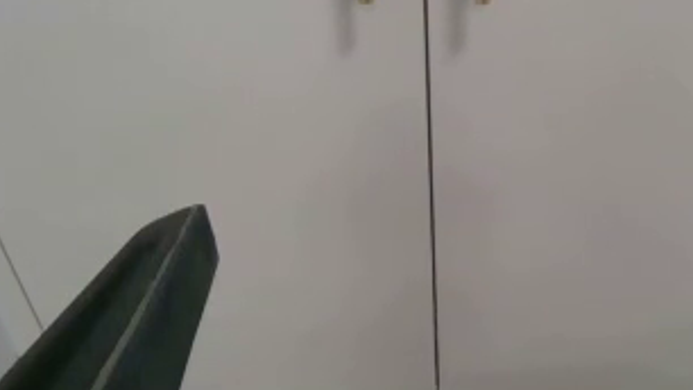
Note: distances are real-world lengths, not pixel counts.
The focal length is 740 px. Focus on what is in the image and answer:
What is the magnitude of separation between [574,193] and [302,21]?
0.258 meters

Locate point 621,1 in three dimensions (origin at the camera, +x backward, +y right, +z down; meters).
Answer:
(-0.516, 0.195, -0.137)

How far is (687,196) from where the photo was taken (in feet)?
1.945

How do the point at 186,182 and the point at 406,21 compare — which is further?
the point at 186,182

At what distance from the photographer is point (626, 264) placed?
2.093 ft

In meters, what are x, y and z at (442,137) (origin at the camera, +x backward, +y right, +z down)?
(-0.593, 0.078, -0.045)

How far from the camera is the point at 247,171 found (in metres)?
0.632

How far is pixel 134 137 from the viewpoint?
62.5cm

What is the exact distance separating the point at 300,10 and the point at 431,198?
0.186 meters

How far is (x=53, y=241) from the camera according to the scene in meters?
0.695

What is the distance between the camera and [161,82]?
1.960 feet

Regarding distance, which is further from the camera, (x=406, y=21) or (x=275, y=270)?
(x=275, y=270)

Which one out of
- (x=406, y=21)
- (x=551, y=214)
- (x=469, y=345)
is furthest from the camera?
(x=469, y=345)

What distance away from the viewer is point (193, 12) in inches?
22.15

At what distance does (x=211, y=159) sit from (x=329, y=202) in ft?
0.336

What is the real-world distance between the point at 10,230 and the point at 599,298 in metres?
0.536

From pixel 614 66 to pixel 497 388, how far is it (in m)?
0.363

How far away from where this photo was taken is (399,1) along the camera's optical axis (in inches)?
21.19

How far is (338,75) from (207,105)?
108mm

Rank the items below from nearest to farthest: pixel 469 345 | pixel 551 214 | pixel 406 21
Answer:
pixel 406 21 < pixel 551 214 < pixel 469 345

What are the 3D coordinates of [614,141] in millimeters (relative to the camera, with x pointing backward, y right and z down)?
(-575, 214, -43)

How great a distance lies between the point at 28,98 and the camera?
618 millimetres
